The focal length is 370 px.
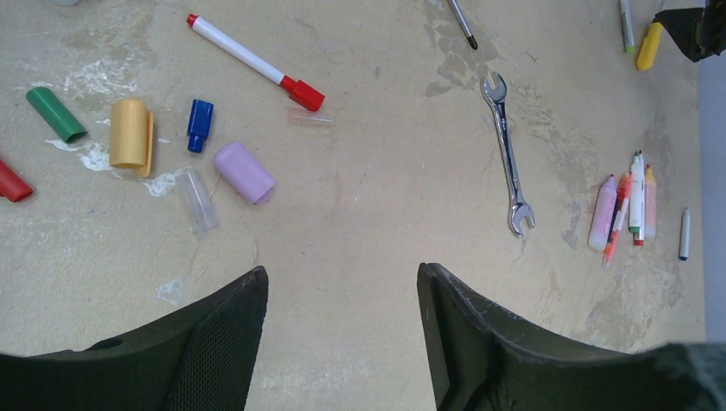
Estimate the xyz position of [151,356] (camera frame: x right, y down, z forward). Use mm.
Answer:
(-39, 27, 66)

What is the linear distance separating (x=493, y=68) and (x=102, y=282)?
0.389 metres

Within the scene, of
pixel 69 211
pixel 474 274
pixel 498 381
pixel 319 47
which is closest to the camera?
pixel 498 381

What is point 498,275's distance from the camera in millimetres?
373

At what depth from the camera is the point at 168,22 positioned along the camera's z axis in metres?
0.243

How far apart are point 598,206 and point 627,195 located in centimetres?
6.6

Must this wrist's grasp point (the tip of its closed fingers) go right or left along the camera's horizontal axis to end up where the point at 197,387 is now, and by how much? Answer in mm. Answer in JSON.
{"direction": "left", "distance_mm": 31}

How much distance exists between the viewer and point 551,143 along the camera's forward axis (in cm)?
42.7

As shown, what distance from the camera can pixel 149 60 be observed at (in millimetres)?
236

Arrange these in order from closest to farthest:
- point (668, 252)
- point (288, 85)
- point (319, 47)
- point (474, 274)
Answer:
point (288, 85), point (319, 47), point (474, 274), point (668, 252)

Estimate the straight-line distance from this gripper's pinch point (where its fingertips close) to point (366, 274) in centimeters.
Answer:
15.7

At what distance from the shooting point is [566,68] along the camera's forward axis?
45.0 cm

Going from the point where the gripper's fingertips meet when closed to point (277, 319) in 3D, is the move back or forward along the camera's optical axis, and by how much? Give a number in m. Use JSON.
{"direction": "forward", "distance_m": 0.118}

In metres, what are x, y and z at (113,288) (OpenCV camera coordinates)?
(-0.154, 0.049, 0.220)

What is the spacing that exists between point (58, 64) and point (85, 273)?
0.124m

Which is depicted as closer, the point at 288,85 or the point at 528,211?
the point at 288,85

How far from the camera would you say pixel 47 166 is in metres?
0.209

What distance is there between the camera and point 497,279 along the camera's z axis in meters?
0.373

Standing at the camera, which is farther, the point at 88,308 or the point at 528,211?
the point at 528,211

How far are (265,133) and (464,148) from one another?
0.193 metres

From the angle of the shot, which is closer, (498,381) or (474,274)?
(498,381)

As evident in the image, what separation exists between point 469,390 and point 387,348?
23.0cm

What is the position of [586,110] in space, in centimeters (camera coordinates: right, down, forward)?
(27.6, -12.4, 46.4)

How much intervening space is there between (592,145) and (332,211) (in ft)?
1.212

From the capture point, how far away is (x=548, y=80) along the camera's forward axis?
432mm

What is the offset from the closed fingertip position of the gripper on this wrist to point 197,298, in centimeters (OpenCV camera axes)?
(-10.5, 3.5, 9.4)

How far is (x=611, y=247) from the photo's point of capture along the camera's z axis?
1.509 feet
